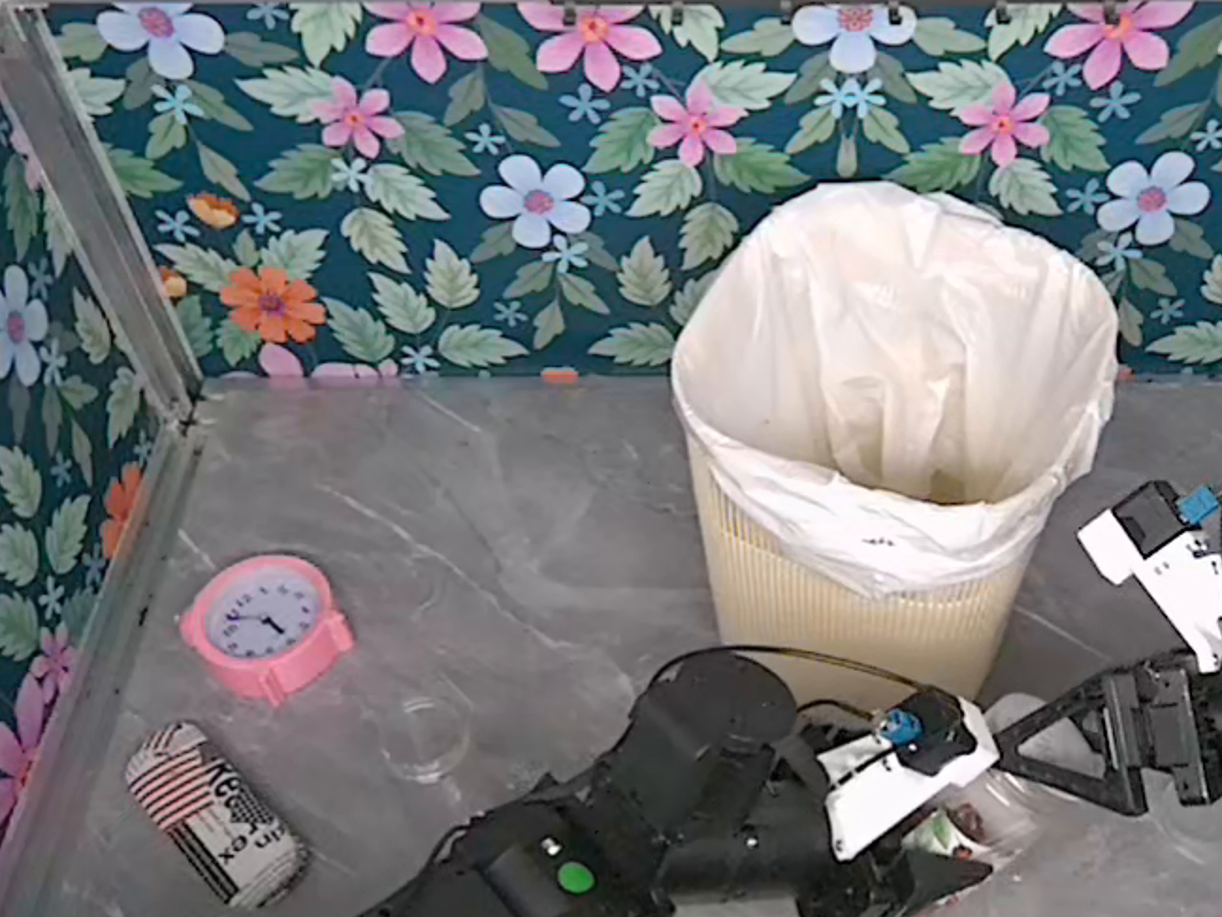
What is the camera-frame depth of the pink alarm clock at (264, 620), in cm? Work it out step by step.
Edge pixels: (205, 664), (324, 577)
Real size ≈ 10.4 cm
Size in the image = √((324 - 205)² + (664 - 577)²) = 147 px
Focal length ≈ 1380 px
Distance = focal length · real size / size in the image = 1380 · 10.4 / 147 = 97.6 cm
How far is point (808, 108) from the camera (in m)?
1.059
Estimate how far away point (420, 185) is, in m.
1.101
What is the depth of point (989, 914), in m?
0.920
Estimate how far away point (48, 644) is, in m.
1.066
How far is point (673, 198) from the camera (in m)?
1.117
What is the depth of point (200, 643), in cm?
101.6
